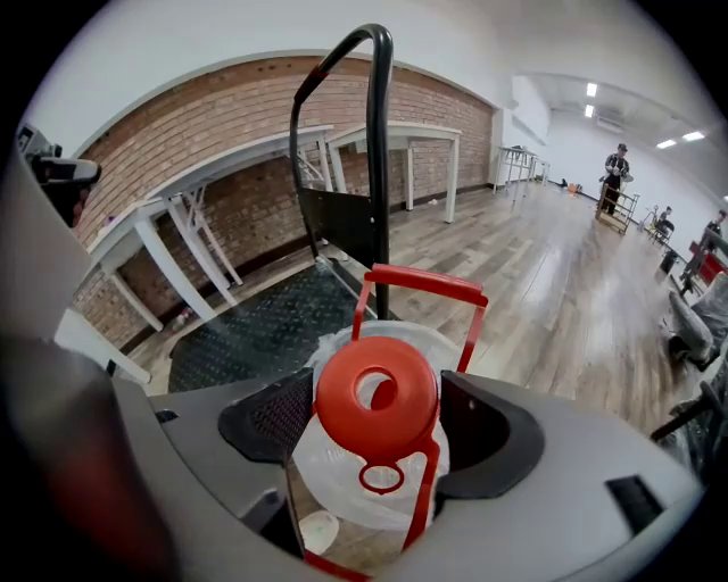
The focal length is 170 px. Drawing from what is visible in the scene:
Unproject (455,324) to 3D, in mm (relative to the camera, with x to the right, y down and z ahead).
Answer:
(351, 139, 677)

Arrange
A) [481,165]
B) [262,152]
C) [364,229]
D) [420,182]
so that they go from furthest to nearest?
[481,165] → [420,182] → [262,152] → [364,229]

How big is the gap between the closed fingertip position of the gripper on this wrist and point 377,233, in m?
0.211

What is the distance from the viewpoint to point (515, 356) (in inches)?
20.29

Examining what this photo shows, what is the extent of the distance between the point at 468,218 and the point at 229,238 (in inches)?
77.87

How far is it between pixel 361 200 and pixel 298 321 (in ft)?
1.464

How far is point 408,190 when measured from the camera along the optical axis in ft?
5.107

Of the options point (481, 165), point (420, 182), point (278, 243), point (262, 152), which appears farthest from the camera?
point (481, 165)

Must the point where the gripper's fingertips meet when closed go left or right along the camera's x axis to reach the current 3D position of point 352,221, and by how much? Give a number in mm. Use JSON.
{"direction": "left", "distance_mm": 30}

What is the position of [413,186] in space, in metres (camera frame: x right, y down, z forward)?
(0.438, -1.110, 1.635)

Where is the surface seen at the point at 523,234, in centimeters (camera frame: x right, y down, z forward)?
(130.2, -48.9, 115.5)

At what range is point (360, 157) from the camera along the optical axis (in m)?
1.186

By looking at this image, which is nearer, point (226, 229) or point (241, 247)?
point (226, 229)

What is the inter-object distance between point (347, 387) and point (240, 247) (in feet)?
4.610

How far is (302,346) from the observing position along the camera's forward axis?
477mm

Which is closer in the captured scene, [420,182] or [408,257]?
[408,257]

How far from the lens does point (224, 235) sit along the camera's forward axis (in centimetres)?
94.5

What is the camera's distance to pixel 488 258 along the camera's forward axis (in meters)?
0.959

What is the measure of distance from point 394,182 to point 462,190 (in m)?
1.305

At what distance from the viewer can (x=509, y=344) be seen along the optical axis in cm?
55.4

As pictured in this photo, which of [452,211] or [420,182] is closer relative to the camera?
[452,211]

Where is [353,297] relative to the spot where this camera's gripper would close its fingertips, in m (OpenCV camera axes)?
(-0.060, -0.033, 0.497)

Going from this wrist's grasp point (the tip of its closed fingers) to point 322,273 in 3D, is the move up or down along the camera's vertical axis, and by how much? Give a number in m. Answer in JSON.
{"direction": "up", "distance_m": 0.132}

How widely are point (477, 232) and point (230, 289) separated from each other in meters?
1.953

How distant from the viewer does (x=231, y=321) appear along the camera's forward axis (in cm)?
58.0

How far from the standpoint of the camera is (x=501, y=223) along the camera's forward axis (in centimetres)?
133.3

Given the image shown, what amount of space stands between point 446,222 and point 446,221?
0.013 metres
